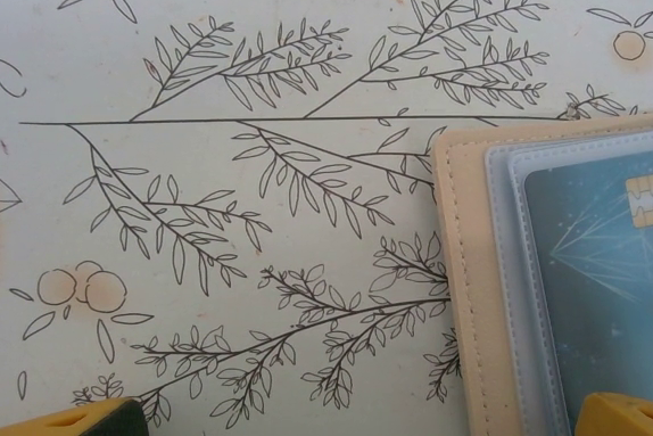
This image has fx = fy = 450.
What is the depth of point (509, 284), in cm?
9.8
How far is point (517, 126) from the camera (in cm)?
10.9
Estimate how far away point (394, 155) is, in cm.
10.7
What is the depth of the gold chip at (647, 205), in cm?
9.9
